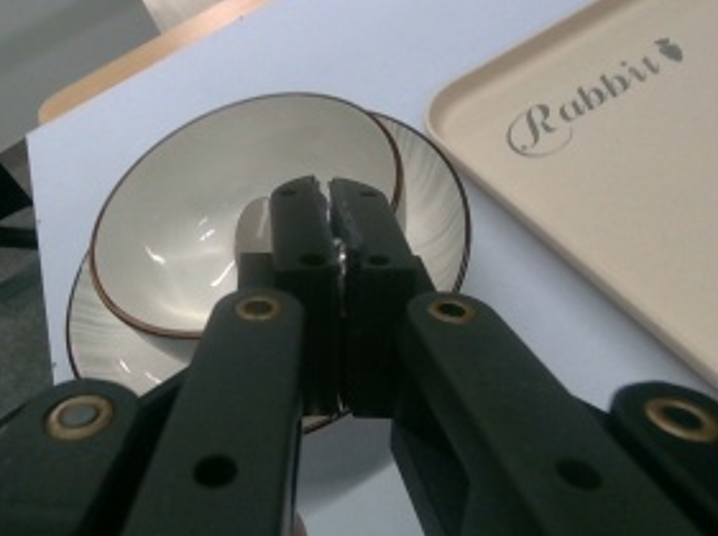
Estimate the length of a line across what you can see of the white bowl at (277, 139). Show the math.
Physical size: about 11.6 cm
Edge pixels: (100, 292), (365, 113)
Apparent size = sqrt((365 - 100)^2 + (292 - 113)^2) = 320 px
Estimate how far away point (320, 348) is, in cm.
8.9
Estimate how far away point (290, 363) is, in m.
0.067
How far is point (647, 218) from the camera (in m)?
0.220
